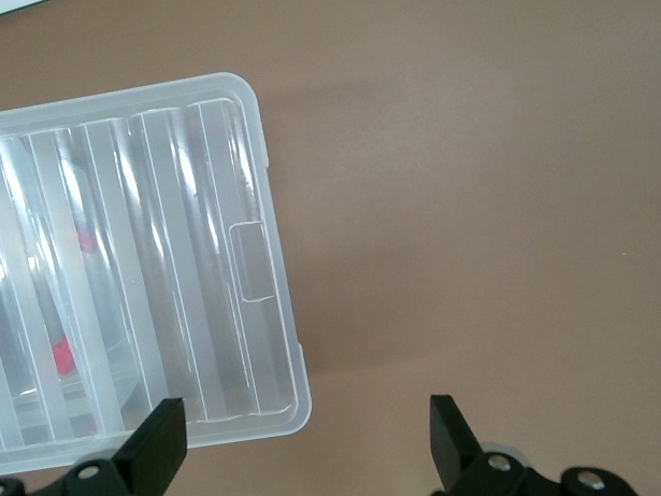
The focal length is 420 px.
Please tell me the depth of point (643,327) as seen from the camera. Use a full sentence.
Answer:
The camera sees point (643,327) at a depth of 0.615 meters.
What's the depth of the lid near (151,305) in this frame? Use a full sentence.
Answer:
The camera is separated from the lid near (151,305) by 0.601 meters.
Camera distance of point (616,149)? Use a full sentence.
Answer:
From the viewpoint of this photo, point (616,149) is 0.587 meters away.
